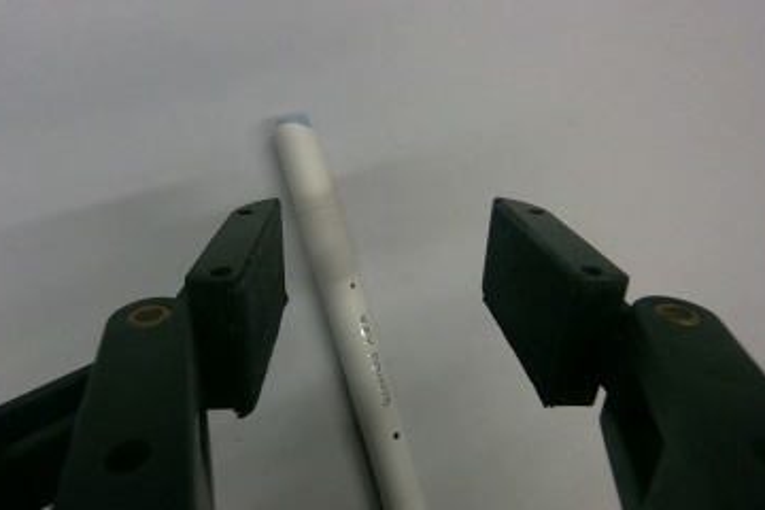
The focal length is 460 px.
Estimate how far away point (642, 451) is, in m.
0.07
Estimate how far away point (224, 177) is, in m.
0.14
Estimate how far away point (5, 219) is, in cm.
12.6
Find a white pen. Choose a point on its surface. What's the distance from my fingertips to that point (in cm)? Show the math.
Where the fingertips would meet: pixel (396, 263), depth ≈ 11.2 cm
White pen: pixel (351, 319), depth ≈ 14.3 cm
Forward = object depth - fingertip depth = 14.3 - 11.2 = 3.1 cm
Right of the fingertips ≈ -1.1 cm
Down from the fingertips ≈ 1.8 cm
Straight-line distance = sqrt(forward^2 + right^2 + down^2) = sqrt(3.1^2 + (-1.1)^2 + 1.8^2) = 3.7 cm
